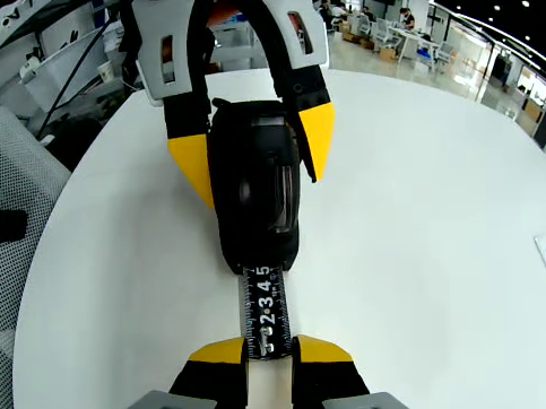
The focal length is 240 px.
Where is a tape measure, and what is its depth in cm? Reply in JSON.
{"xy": [266, 322], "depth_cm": 11.9}
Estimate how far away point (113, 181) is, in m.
0.21
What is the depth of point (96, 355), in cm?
11.1
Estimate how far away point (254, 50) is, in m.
0.78
